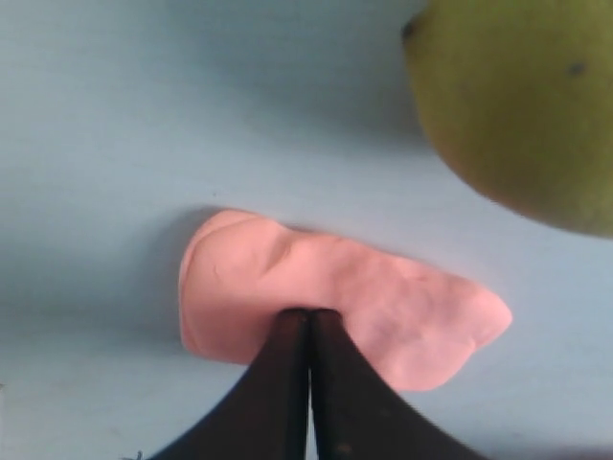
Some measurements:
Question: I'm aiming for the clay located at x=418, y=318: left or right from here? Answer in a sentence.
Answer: To grasp the clay located at x=418, y=318, the jaws have to slide right.

